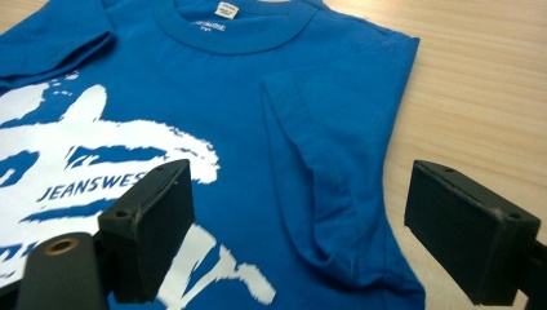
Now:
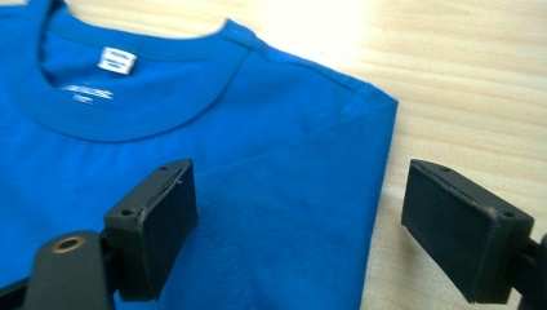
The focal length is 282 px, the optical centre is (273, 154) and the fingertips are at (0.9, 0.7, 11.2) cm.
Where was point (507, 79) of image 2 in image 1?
[498, 40]
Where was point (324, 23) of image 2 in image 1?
[369, 1]
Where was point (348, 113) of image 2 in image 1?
[385, 45]
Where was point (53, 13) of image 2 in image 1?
out of view
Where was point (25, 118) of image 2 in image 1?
[167, 37]
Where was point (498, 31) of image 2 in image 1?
[496, 13]
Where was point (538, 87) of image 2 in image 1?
[520, 46]
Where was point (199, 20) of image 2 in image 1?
out of view
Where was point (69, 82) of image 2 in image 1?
[195, 19]
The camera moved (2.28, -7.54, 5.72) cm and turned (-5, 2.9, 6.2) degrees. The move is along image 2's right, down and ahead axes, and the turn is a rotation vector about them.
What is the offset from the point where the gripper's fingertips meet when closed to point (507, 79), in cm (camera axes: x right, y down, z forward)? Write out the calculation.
Match in image 1: (498, 40)
Lens distortion: small
Without the rotation = (498, 40) rotated by (5, -2.9, -6.2) degrees = (470, -8)
Disparity in y = -8 - 79 = -87 px
Pixels from centre = -8 - 154 = -162 px
Depth = (focal length · move down - pixels from centre · move ahead) / disparity = (282 · (-7.54) - (-162) · 5.72) / (-87) = (-2126.28 - (-926.64)) / (-87) = -1199.64 / (-87) = 13.8 cm
Right of the camera ≈ 11.6 cm
Down from the camera ≈ -3.7 cm
Offset = (right, down, depth) - fingertips = (11.6, -3.7, 13.8) - (0.9, 0.7, 11.2) = (10.7, -4.4, 2.6) cm
Between the fingers? no
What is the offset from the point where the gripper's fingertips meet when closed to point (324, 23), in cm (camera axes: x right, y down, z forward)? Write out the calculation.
Match in image 1: (369, 1)
Lens distortion: small
Without the rotation = (369, 1) rotated by (5, -2.9, -6.2) degrees = (339, -39)
Disparity in y = -39 - 23 = -62 px
Pixels from centre = -39 - 154 = -193 px
Depth = (focal length · move down - pixels from centre · move ahead) / disparity = (282 · (-7.54) - (-193) · 5.72) / (-62) = (-2126.28 - (-1103.96)) / (-62) = -1022.32 / (-62) = 16.5 cm
Right of the camera = (x - centre x) · depth / focal length = (324 - 273) · 16.5 / 282 = 3.0 cm
Down from the camera = (y - centre y) · depth / focal length = (23 - 154) · 16.5 / 282 = -7.7 cm
Offset = (right, down, depth) - fingertips = (3.0, -7.7, 16.5) - (0.9, 0.7, 11.2) = (2.1, -8.4, 5.3) cm
Between the fingers? no
